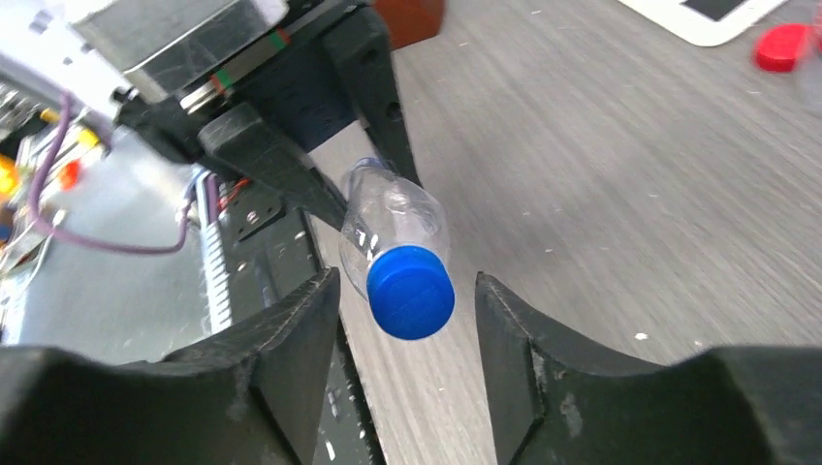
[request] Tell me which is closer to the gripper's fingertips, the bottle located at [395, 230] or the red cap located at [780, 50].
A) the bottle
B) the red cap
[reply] A
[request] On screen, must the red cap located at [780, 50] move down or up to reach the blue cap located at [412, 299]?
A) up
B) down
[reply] B
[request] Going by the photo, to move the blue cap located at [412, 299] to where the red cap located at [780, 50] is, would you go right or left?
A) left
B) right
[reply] B
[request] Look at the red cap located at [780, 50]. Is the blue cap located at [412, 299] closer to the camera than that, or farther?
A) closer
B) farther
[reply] A
